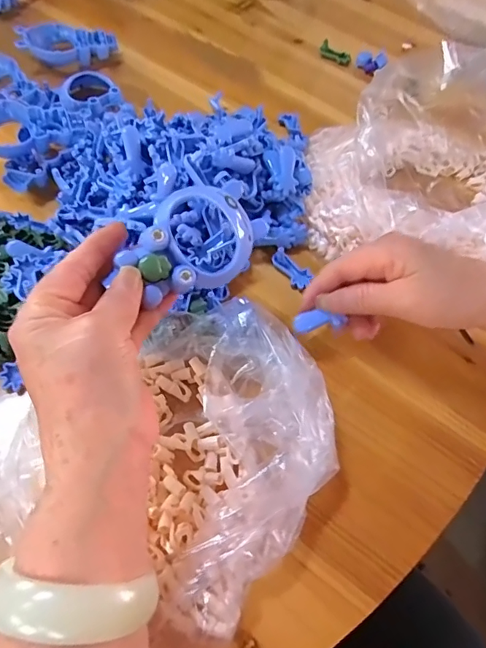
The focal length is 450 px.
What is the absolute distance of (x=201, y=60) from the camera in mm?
534

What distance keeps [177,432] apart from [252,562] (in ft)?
0.297

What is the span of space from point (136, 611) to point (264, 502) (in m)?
0.088

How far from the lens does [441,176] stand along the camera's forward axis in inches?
17.81

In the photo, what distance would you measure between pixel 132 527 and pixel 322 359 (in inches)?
7.23

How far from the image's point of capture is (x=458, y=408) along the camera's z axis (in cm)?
32.0

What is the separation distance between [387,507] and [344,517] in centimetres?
2.8

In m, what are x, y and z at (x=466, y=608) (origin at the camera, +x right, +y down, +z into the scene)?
(0.456, 0.579, 0.926)

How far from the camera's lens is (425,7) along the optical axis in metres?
0.663

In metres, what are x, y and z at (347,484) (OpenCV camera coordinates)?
(0.066, 0.102, 0.287)

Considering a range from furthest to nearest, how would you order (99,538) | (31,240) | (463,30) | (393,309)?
1. (463,30)
2. (31,240)
3. (393,309)
4. (99,538)

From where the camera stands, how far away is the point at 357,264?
297mm

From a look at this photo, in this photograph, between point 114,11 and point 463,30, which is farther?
point 463,30

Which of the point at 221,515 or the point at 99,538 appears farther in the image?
the point at 221,515

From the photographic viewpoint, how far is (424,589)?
1.448 feet

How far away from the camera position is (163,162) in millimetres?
343

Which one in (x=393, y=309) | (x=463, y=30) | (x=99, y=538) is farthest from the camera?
(x=463, y=30)

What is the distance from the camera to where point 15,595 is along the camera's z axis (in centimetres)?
17.8

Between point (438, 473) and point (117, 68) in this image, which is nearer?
point (438, 473)

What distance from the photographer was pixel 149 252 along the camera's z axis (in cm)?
25.4

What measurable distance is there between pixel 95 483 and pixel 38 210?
287mm

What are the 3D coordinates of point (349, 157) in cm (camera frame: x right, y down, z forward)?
(8.7, -13.5, 36.8)

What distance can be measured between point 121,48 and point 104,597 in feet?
1.871
